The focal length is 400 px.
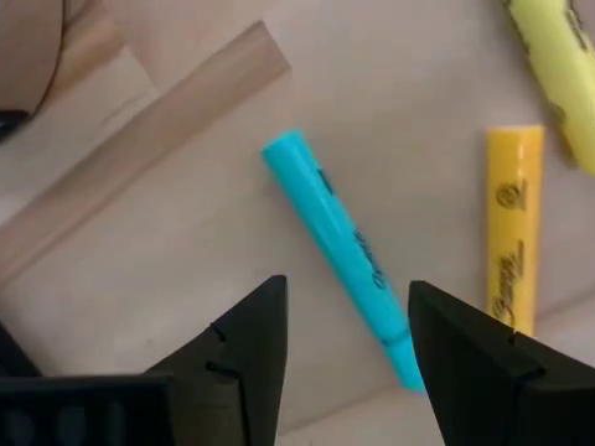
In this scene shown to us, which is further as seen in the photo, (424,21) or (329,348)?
(329,348)

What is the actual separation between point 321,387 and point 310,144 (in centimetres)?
11.5

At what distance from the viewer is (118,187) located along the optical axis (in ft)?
0.609

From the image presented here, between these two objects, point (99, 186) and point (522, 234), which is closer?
point (522, 234)

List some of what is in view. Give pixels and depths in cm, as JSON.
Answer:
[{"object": "teal marker", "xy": [337, 259], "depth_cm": 15.8}]

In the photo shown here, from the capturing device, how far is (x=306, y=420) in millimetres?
198

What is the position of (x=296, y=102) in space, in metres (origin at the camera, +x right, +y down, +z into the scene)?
(0.000, -0.048, 0.161)

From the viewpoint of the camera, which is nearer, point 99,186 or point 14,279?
point 99,186

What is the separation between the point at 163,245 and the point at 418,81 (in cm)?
13.2

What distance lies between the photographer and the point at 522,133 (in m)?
0.135

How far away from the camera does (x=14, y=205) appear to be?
0.198 m

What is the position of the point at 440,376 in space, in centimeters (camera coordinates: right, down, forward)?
(3.1, 3.3, 8.4)

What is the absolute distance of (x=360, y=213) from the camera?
167 millimetres

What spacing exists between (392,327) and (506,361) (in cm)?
10.2

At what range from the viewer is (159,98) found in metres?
0.172

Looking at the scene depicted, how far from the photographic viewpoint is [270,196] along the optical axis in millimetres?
173

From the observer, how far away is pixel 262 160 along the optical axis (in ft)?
0.556

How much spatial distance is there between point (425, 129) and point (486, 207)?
4.0 cm
